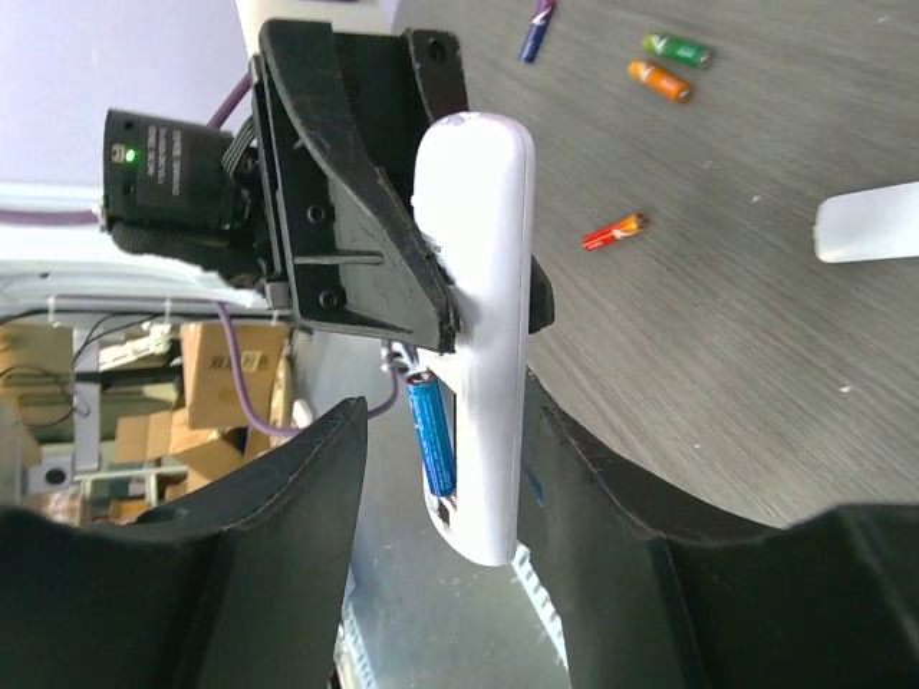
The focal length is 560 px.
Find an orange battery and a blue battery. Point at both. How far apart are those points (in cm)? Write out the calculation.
Orange battery: pixel (655, 78), depth ≈ 29.7 cm
Blue battery: pixel (425, 398), depth ≈ 17.6 cm
Offset across the image ≈ 19.5 cm
Depth offset = 29.7 − 17.6 = 12.1 cm
Straight-line distance = √(offset across the image² + depth offset²) = √(19.5² + 12.1²) = 22.9 cm
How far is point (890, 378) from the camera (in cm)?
21.4
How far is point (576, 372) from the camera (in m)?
0.365
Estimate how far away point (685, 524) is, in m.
0.069
